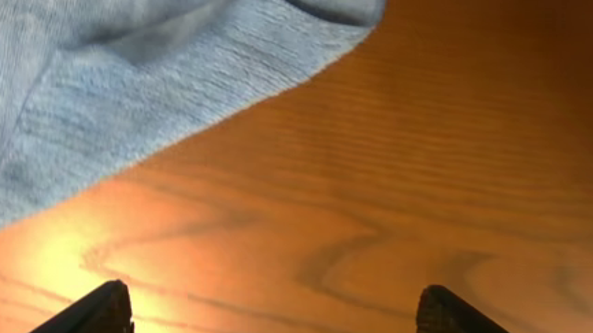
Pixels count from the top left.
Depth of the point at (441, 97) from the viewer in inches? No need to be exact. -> Depth: 11 inches.
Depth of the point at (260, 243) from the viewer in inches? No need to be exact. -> Its depth is about 11 inches.
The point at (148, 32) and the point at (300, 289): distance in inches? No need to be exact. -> Approximately 8 inches.
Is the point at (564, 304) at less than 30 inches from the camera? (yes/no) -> Yes
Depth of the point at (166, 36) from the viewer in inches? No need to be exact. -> Its depth is about 11 inches.
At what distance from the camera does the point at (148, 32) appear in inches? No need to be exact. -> 10 inches from the camera.
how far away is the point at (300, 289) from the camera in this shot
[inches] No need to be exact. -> It's about 12 inches away.
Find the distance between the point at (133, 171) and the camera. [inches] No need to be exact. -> 11 inches or so.
